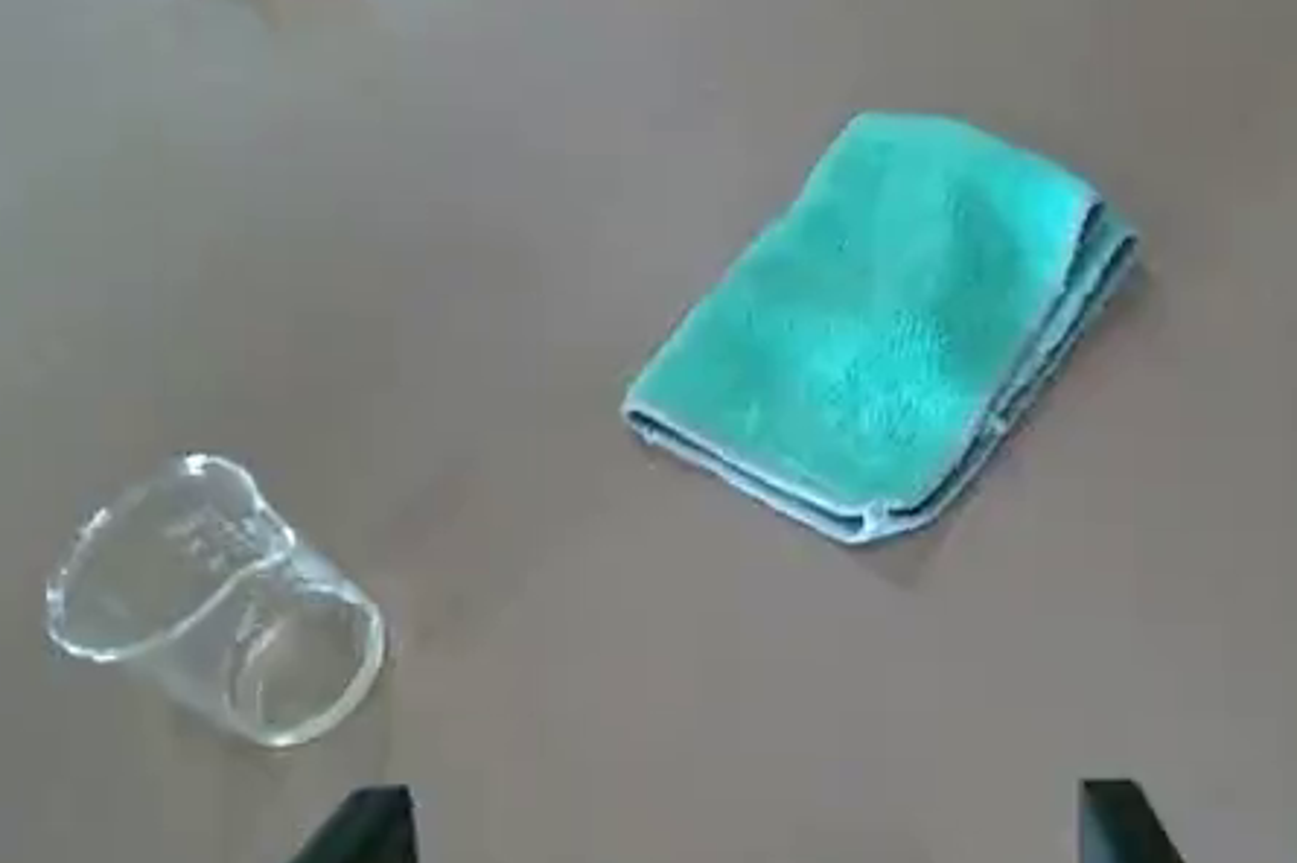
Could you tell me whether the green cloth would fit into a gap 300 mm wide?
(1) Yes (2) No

(1) Yes

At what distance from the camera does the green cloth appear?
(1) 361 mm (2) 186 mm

(1) 361 mm

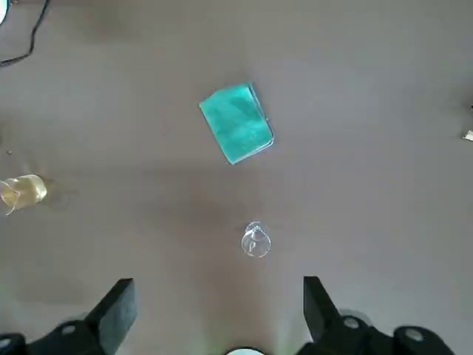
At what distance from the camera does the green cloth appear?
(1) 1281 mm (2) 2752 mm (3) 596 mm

(3) 596 mm

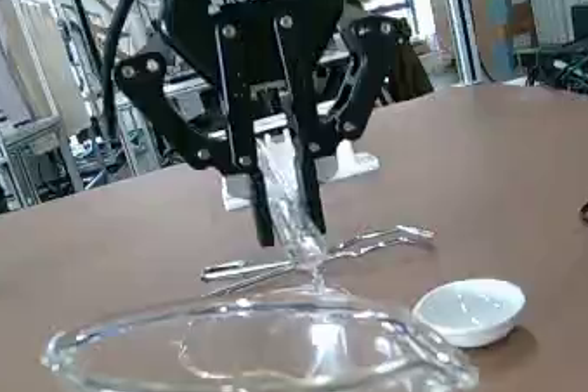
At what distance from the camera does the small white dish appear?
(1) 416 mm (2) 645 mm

(1) 416 mm

